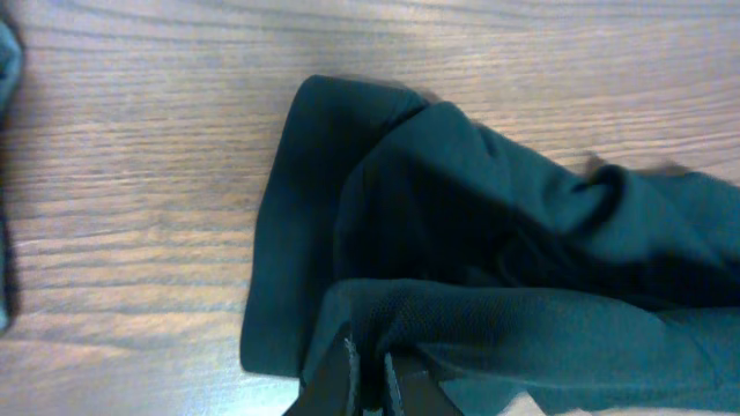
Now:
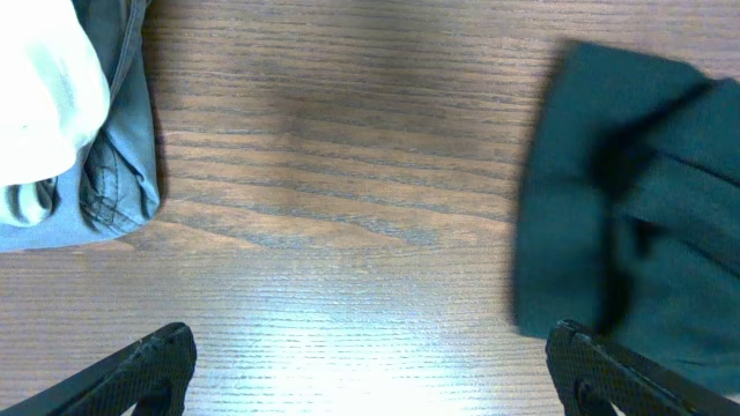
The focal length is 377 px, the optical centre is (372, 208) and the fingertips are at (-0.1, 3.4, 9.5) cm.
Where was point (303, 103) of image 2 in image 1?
[169, 195]
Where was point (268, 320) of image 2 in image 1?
out of view
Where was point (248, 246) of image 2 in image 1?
[115, 353]
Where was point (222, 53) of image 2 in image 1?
[81, 156]
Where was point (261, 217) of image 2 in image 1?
[129, 319]
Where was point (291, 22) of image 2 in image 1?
[153, 118]
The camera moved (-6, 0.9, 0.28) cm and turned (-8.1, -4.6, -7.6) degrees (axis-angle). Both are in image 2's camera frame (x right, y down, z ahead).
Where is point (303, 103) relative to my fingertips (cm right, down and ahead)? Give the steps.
Match in image 1: (169, 195)
Lens distortion: small
Without the rotation = (169, 195) rotated by (8.1, 4.6, 7.6) degrees = (210, 118)
Disparity in x = 210 - 303 = -93 px
Pixels from centre = 210 - 372 = -162 px
Depth = (focal length · move right - pixels from centre · move ahead) / disparity = (377 · (-6) - (-162) · 0.28) / (-93) = (-2262 - (-45.36)) / (-93) = -2216.64 / (-93) = 23.8 cm
Right of the camera = (x - centre x) · depth / focal length = (303 - 372) · 23.8 / 377 = -4.4 cm
Down from the camera = (y - centre y) · depth / focal length = (103 - 208) · 23.8 / 377 = -6.6 cm
From the fingertips = (right, down, depth) - fingertips = (-4.4, -6.6, 23.8) - (-0.1, 3.4, 9.5) = (-4.3, -10.0, 14.3) cm
Between the fingers? no
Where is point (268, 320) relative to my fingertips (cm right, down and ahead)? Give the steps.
Match in image 1: out of view, so can't triangulate
Depth by eye ≈ 22.5 cm
Right of the camera = (x - centre x) · depth / focal length = (268 - 372) · 22.5 / 377 = -6.2 cm
Down from the camera = (y - centre y) · depth / focal length = (320 - 208) · 22.5 / 377 = 6.7 cm
From the fingertips = (right, down, depth) - fingertips = (-6.2, 6.7, 22.5) - (-0.1, 3.4, 9.5) = (-6.1, 3.3, 13.0) cm
Between the fingers? no
